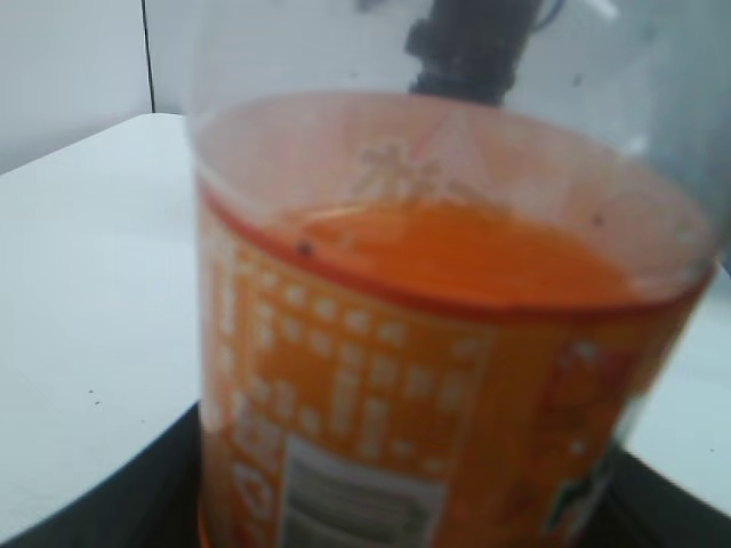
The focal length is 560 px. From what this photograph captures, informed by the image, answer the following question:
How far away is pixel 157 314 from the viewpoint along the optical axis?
1.056 ft

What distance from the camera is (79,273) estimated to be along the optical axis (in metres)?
0.35

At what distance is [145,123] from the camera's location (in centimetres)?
65.0

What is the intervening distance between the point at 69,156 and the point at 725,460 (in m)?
0.55

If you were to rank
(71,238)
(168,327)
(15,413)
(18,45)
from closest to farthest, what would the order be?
(15,413) < (168,327) < (71,238) < (18,45)

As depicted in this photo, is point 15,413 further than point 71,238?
No

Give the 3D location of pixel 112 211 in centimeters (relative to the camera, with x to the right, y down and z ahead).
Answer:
(-19.6, -3.4, 43.7)

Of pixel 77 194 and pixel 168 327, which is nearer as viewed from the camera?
pixel 168 327

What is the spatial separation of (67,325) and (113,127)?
0.39 m

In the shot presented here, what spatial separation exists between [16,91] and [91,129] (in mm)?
104

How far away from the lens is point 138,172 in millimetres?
513

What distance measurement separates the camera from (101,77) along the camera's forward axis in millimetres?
626

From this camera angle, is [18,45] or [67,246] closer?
[67,246]

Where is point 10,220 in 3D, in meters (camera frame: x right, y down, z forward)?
(-0.254, -0.025, 0.406)

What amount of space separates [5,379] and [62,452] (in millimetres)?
61

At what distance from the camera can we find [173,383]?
0.27 m

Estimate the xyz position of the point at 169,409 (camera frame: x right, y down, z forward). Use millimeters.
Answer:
(-89, 70, 256)

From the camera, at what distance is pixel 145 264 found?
372 mm

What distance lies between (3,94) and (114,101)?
0.15 metres

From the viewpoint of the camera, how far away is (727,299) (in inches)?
15.11

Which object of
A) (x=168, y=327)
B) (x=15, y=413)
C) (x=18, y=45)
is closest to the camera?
(x=15, y=413)

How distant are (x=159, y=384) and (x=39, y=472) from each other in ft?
0.21

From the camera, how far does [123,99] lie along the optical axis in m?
0.67
